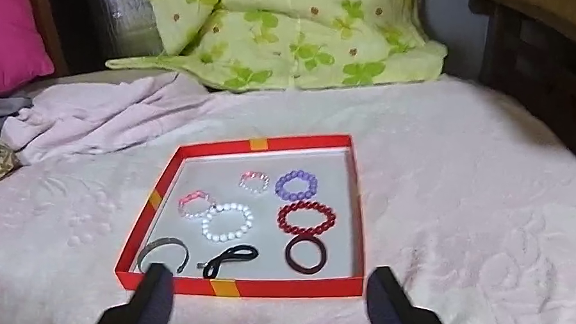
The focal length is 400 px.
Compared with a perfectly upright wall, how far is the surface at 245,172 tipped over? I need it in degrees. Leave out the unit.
89
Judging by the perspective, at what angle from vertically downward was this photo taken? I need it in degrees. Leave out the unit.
57
